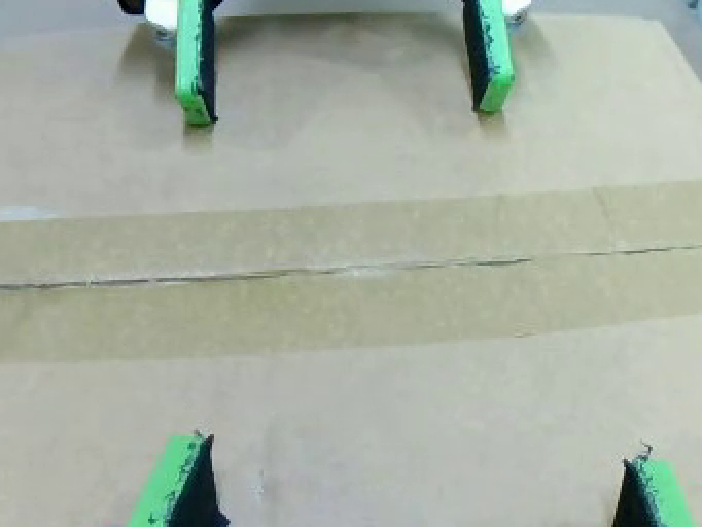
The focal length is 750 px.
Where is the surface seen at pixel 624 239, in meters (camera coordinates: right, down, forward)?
(0.075, -0.007, 0.196)

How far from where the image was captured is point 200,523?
133mm

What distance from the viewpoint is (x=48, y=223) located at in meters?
0.201

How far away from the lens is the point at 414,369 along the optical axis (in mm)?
171

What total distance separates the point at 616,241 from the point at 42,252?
0.158 meters

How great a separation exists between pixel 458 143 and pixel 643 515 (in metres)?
0.131

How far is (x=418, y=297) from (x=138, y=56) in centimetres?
14.2

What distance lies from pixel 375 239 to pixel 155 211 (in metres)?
0.062

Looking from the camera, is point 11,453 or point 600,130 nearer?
point 11,453

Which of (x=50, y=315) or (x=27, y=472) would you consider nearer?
(x=27, y=472)

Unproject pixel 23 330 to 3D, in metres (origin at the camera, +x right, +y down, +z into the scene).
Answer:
(-0.084, 0.017, 0.178)

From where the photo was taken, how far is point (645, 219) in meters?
0.201

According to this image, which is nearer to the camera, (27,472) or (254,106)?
(27,472)

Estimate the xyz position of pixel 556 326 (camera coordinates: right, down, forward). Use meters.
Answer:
(0.050, 0.015, 0.178)

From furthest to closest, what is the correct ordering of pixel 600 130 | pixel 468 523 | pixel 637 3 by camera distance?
pixel 637 3
pixel 600 130
pixel 468 523

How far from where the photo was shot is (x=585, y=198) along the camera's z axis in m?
0.206

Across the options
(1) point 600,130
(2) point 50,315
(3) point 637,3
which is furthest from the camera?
(3) point 637,3

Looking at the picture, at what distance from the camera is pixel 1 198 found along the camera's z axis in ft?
0.682

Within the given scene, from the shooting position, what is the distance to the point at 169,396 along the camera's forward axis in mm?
167

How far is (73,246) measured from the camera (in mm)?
196

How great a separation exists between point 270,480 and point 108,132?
0.130 meters

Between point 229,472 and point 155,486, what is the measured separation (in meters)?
0.032

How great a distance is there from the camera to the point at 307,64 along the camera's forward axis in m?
0.249
